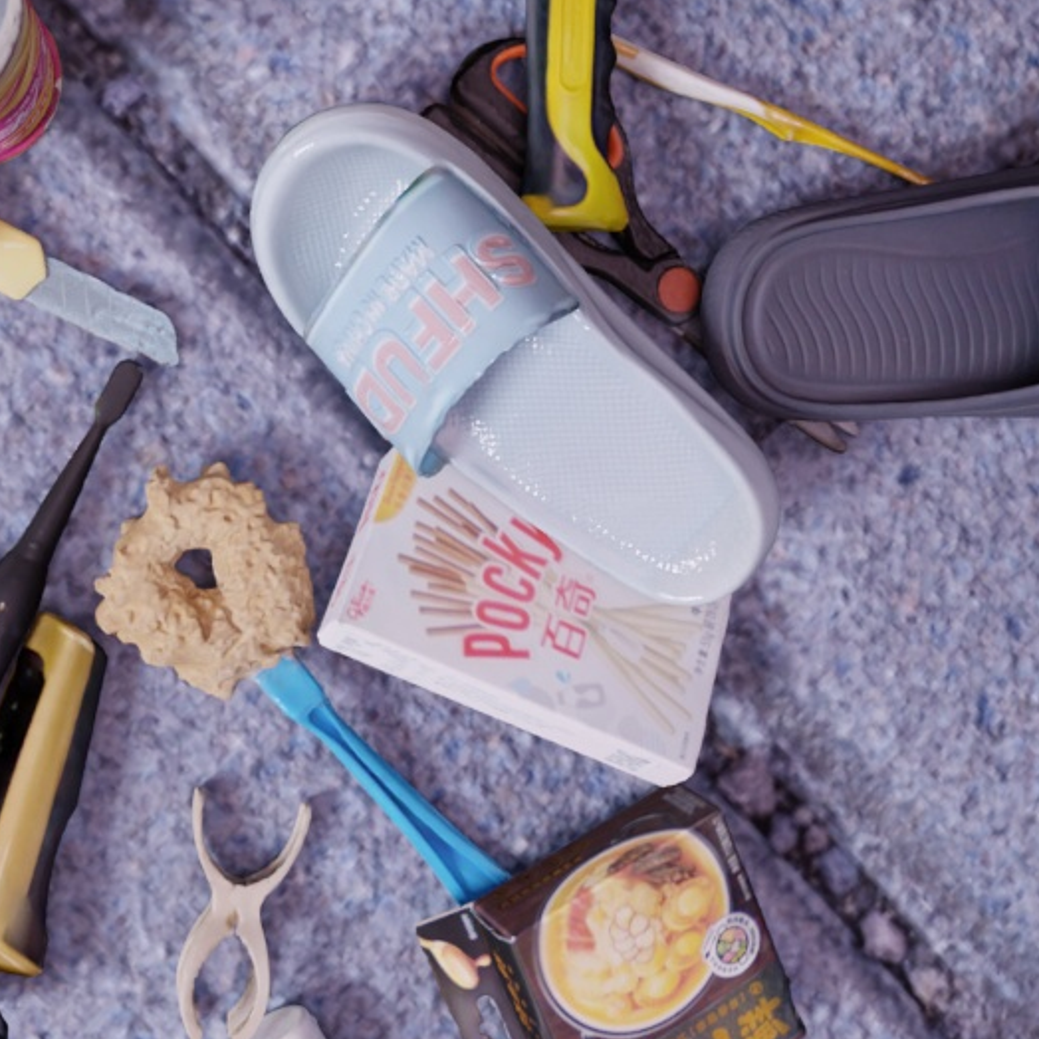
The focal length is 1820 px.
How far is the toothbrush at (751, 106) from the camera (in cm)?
75.7
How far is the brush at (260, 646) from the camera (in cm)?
72.8
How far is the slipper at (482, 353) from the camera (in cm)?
68.7
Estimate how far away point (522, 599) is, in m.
0.712
